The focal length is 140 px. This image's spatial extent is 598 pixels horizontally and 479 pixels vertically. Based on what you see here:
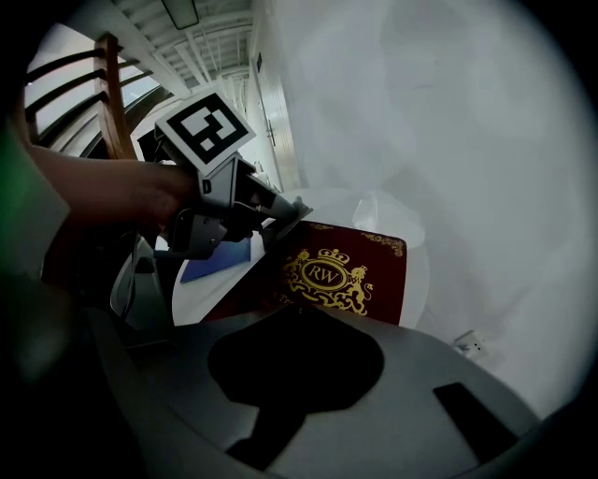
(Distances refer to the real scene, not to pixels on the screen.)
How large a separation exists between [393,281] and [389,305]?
25 mm

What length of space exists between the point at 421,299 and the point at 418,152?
0.309 metres

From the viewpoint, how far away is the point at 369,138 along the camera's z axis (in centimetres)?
35.0

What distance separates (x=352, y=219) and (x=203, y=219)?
10.01 inches

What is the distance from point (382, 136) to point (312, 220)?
12.03 inches

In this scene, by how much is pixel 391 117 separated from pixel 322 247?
372 millimetres

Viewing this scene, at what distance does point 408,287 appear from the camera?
143 mm

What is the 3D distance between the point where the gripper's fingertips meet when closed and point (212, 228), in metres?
0.091

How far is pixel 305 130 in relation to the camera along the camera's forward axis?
689 millimetres

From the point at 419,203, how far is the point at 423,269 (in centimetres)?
22.2

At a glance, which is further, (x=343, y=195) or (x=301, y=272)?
(x=343, y=195)

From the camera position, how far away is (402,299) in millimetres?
97

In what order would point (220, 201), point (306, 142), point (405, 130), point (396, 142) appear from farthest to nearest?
point (306, 142), point (396, 142), point (405, 130), point (220, 201)

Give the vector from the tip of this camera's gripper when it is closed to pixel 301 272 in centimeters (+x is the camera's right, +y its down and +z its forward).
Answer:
(0.7, -1.4, 3.8)

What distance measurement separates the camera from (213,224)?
0.110 m

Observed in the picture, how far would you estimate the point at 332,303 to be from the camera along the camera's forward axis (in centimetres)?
11.2

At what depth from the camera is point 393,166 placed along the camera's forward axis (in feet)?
1.039

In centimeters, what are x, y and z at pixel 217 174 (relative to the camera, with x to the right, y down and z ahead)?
(-6.3, -4.6, 9.3)

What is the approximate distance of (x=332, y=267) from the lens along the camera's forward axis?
0.467 feet

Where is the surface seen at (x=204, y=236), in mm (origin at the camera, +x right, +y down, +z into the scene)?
(-82, 0, 106)

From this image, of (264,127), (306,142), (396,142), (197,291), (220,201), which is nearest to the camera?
(220,201)

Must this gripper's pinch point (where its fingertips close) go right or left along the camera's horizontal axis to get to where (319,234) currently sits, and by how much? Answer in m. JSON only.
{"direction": "right", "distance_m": 0.032}

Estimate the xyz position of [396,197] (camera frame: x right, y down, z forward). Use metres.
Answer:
(0.272, -0.107, 0.350)

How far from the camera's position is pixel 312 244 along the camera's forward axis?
0.573 ft

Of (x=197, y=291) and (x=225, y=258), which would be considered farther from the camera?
(x=225, y=258)

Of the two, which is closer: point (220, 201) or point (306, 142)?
point (220, 201)

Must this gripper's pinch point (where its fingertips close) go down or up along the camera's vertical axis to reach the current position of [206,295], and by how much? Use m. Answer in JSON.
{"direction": "down", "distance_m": 0.040}
